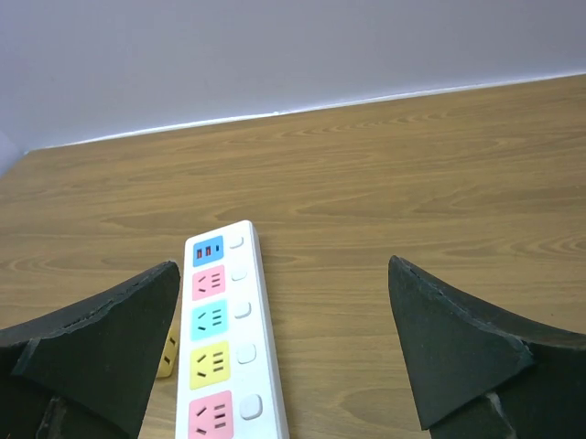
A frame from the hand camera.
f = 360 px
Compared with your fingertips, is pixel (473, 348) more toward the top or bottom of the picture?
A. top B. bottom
B
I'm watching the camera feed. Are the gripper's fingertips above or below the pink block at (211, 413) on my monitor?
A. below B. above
B
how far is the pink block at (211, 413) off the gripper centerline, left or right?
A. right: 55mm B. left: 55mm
B
